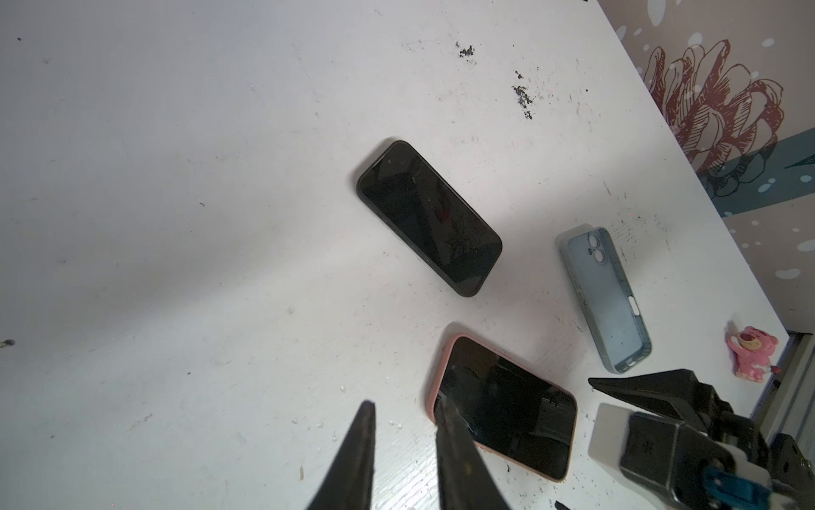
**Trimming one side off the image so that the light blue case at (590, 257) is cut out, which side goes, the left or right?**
Right

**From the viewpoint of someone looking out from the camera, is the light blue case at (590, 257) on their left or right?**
Right

